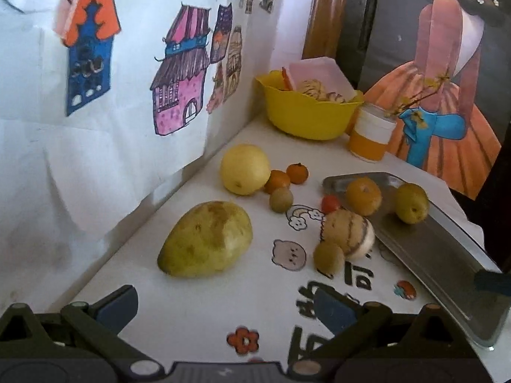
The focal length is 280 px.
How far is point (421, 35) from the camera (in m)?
0.52
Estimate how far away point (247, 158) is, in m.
0.28
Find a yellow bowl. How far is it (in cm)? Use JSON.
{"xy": [296, 113], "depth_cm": 43.8}
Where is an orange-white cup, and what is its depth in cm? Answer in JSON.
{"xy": [373, 130], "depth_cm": 44.0}
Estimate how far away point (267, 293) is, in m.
0.20
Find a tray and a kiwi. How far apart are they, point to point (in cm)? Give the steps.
Tray: at (445, 259), depth: about 26.9 cm
Kiwi: at (282, 198), depth: about 28.2 cm
Offset across the image: about 23.6 cm
Depth offset = 28.2 - 26.9 = 1.3 cm
Distance = sqrt(offset across the image^2 + depth offset^2) = sqrt(23.6^2 + 1.3^2) = 23.6 cm
